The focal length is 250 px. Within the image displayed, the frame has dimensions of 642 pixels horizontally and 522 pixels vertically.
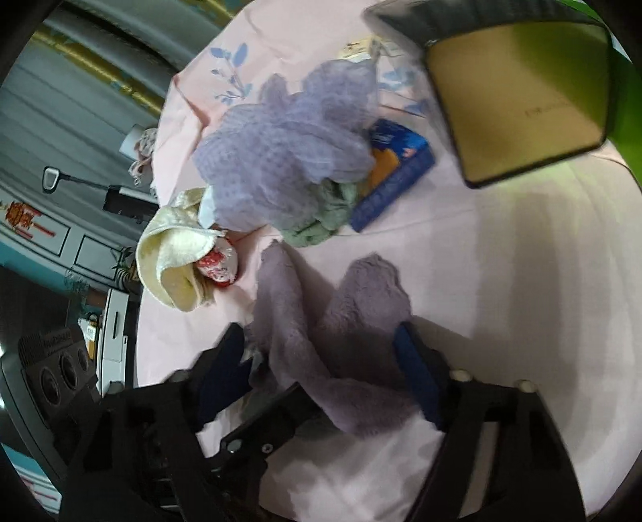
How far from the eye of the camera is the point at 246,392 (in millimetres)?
144

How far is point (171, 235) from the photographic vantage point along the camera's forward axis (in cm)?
18.6

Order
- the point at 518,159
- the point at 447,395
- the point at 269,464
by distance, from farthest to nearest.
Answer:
the point at 269,464
the point at 518,159
the point at 447,395

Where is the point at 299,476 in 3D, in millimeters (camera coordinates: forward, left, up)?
(112, 15, -133)

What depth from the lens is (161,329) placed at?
0.300 m

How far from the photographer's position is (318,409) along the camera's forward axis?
0.345 feet

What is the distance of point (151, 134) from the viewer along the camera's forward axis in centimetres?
57.2

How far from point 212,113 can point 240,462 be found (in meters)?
0.706

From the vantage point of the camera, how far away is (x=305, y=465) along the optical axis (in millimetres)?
114

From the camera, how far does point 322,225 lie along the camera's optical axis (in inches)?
6.01

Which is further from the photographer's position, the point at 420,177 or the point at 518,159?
the point at 420,177

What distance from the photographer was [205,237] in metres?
0.181

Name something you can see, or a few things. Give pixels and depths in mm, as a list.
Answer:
- blue packet (397,168): 129 mm

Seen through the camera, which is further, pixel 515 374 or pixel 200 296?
pixel 200 296

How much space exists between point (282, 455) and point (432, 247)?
0.520 ft

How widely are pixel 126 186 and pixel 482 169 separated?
1.527 metres

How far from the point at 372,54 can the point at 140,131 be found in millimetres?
1167

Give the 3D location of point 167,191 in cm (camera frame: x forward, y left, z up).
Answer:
(60.0, 45.8, 21.6)
